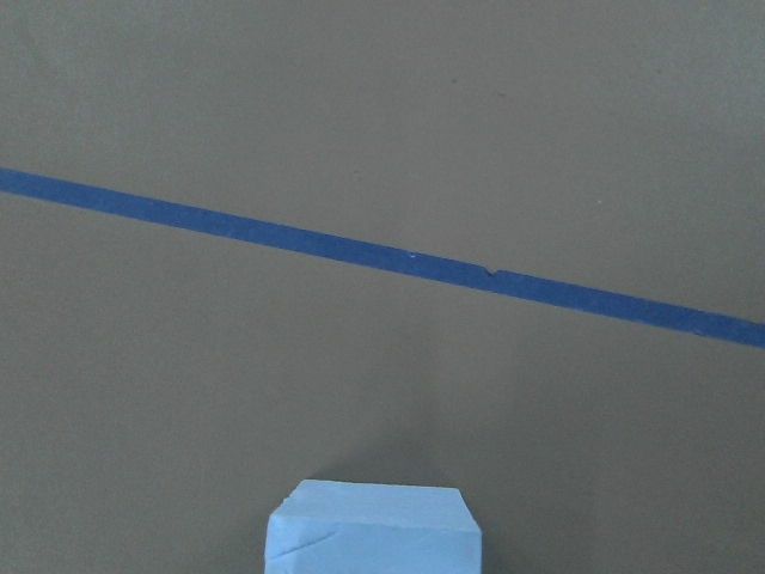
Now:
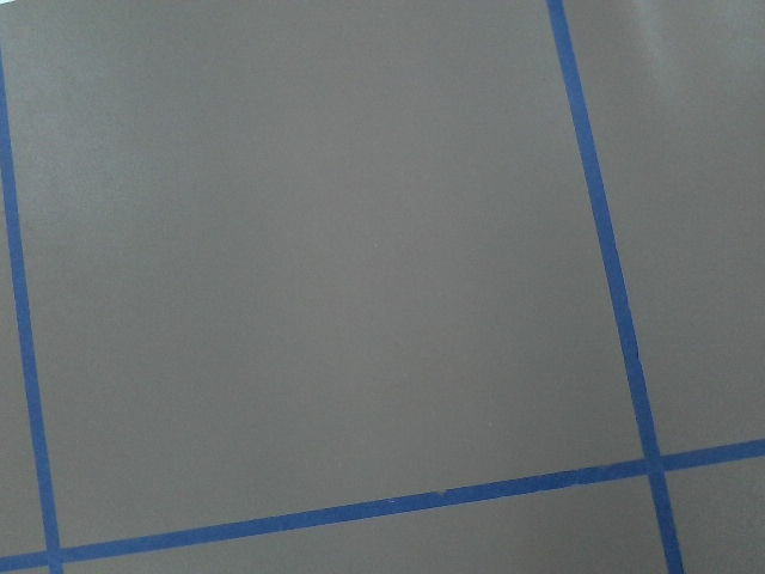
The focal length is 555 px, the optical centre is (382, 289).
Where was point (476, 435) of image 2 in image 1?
[584, 199]
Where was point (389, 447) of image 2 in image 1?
[445, 171]
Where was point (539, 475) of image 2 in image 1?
[660, 289]
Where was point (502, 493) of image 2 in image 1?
[594, 295]
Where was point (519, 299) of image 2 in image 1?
[715, 35]
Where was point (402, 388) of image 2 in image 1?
[497, 95]
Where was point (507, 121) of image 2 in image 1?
out of view
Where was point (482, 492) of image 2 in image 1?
[563, 283]
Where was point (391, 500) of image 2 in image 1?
[419, 247]
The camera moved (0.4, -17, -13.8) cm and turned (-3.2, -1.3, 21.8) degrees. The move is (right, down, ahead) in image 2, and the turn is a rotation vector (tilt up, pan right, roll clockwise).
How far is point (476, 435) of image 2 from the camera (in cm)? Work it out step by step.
Match in image 1: (584, 199)
Lens distortion: small
Without the rotation = (584, 199) rotated by (3.2, 1.3, -21.8) degrees = (546, 94)
Parallax in y = 94 - 435 = -341 px
Pixels from centre = 94 - 289 = -195 px
Depth = (focal length * move down - pixels from centre * move ahead) / parallax = (555 * (-17) - (-195) * (-13.8)) / (-341) = (-9435 - 2691) / (-341) = -12126 / (-341) = 35.6 cm
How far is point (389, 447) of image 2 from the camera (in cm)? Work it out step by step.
Match in image 1: (445, 171)
Lens distortion: small
Without the rotation = (445, 171) rotated by (3.2, 1.3, -21.8) degrees = (403, 121)
Parallax in y = 121 - 447 = -326 px
Pixels from centre = 121 - 289 = -168 px
Depth = (focal length * move down - pixels from centre * move ahead) / parallax = (555 * (-17) - (-168) * (-13.8)) / (-326) = (-9435 - 2318.4) / (-326) = -11753.4 / (-326) = 36.1 cm
